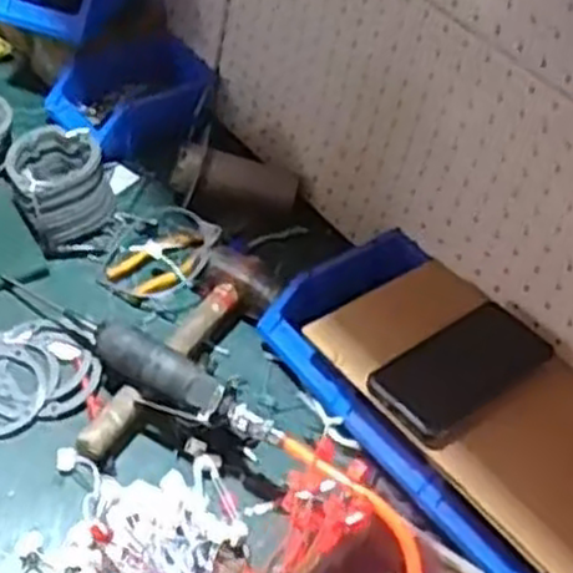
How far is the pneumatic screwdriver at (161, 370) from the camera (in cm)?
86.7
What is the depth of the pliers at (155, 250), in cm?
98.9
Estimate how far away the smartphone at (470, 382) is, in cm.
82.4
